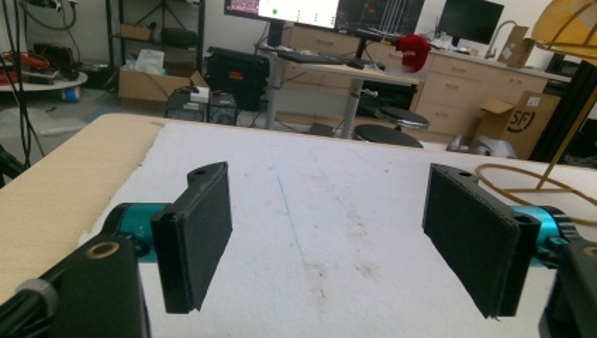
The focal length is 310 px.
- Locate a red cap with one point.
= (413,49)
